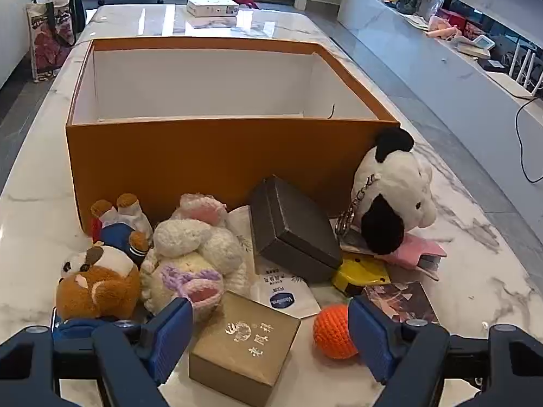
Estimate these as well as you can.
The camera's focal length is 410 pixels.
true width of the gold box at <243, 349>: 0.062m
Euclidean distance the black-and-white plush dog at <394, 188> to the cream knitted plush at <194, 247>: 0.183m
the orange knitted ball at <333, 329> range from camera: 0.297m
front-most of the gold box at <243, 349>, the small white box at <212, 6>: the gold box
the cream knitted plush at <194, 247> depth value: 0.298m
